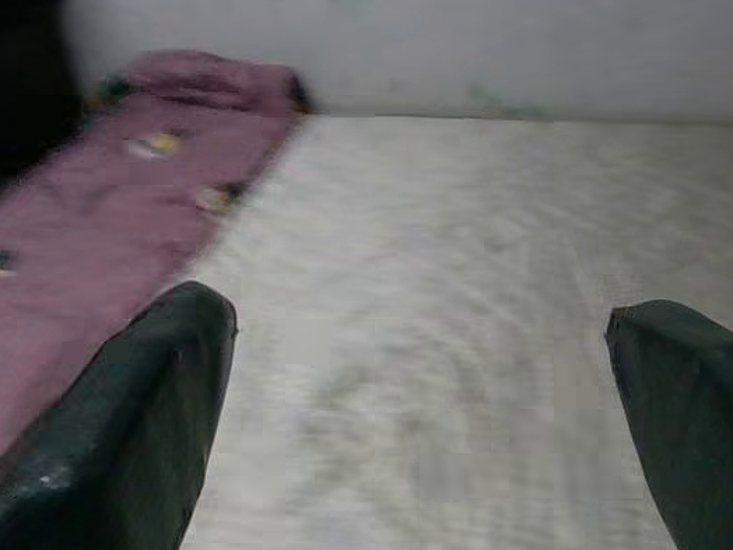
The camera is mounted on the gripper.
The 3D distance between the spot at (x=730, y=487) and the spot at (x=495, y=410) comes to 55.7 centimetres.
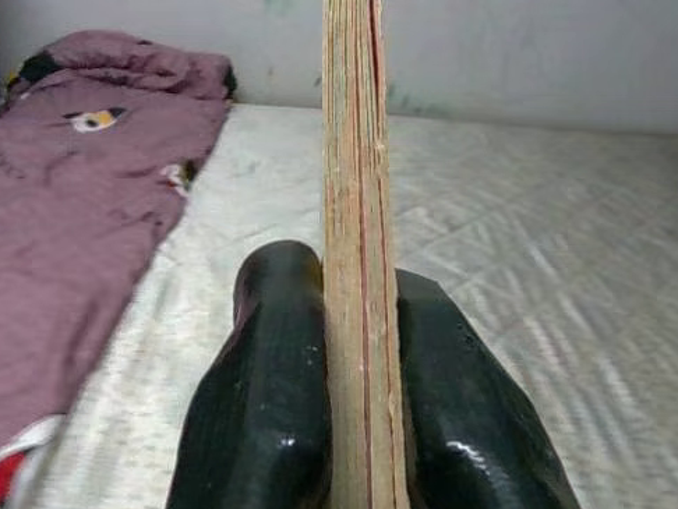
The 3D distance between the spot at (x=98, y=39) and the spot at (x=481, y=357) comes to 144.3 centimetres.
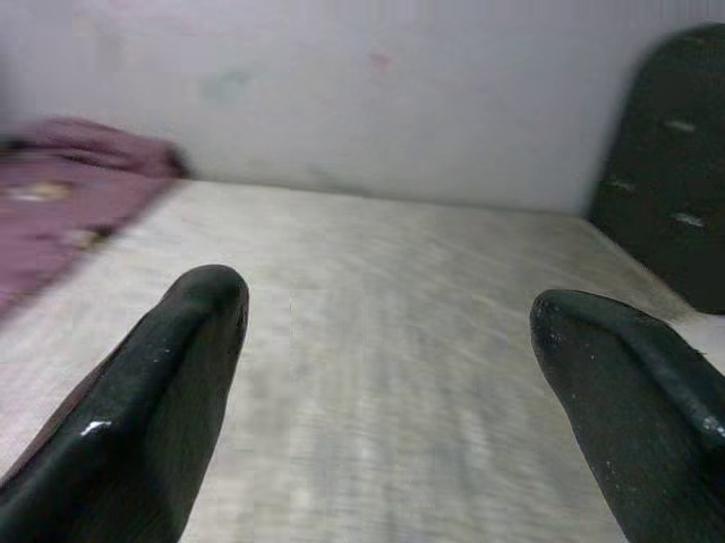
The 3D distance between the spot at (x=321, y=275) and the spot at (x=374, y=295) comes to 12.6 centimetres.
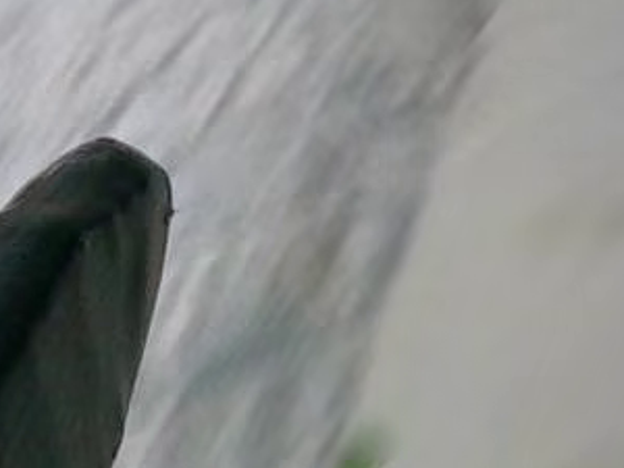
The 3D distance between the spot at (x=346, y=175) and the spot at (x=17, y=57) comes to 32.4 centimetres.
